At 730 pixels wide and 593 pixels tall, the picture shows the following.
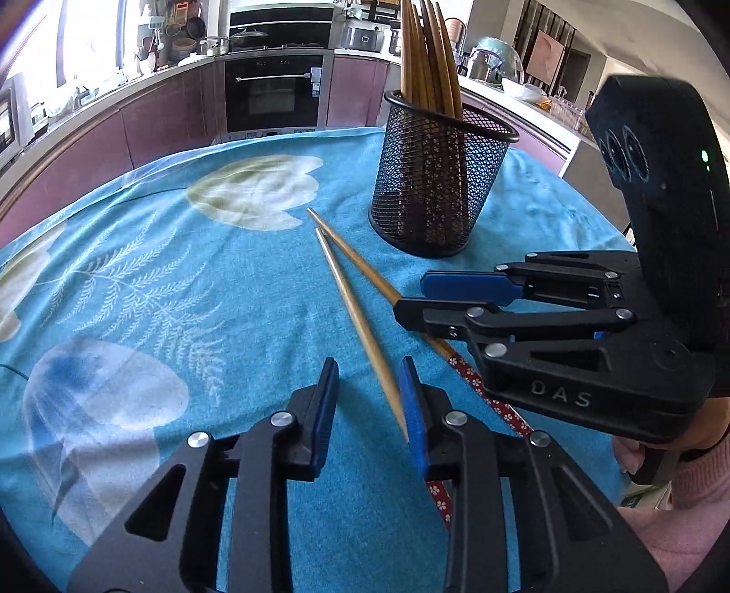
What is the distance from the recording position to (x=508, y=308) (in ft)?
0.559

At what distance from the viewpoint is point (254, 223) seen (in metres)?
0.186

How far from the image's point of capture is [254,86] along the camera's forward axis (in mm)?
1562

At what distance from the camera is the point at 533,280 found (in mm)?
133

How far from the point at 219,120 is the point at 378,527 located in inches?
96.93

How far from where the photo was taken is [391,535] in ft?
0.274

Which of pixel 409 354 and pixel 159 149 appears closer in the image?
pixel 409 354

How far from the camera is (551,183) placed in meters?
0.354

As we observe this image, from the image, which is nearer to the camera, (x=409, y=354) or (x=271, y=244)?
(x=409, y=354)

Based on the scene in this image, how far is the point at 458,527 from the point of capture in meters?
0.041

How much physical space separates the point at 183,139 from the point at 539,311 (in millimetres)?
1751

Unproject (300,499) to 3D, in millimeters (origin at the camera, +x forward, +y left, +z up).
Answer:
(89, 27, -83)

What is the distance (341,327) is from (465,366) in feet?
0.227

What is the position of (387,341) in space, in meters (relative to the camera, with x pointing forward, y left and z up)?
(0.144, -0.010, -0.024)

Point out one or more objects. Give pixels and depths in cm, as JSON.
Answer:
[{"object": "blue floral cloth", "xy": [192, 282], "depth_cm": 14.6}]

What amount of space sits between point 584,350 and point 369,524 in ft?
0.344

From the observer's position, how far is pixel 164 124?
34.26 inches

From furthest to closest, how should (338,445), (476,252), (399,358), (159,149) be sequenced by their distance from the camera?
(159,149)
(476,252)
(399,358)
(338,445)
